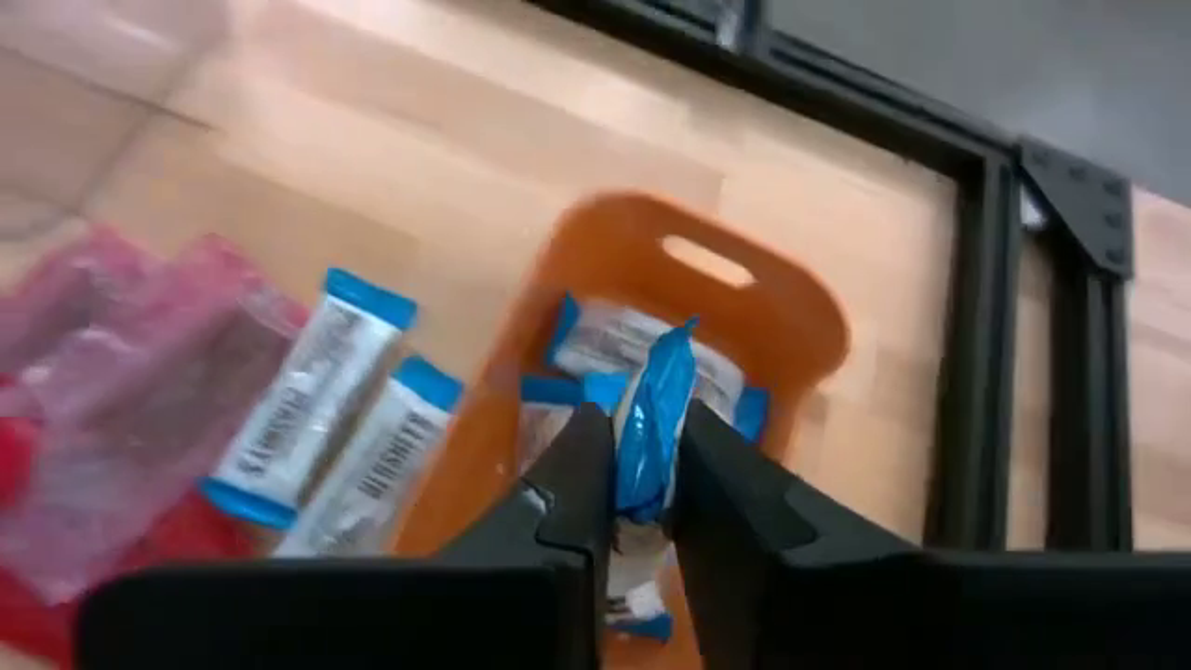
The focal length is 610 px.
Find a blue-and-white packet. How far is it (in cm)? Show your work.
Location: (361, 319)
Edge pixels: (241, 516), (376, 287)
Span in the image = sqrt((376 - 241)^2 + (516 - 287)^2) = 266 px
True span ≈ 8.7 cm
Depth = focal length * true span / span in the image = 610 * 8.7 / 266 = 20.0 cm
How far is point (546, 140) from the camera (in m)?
0.27
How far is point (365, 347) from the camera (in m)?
0.21
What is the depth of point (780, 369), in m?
0.22
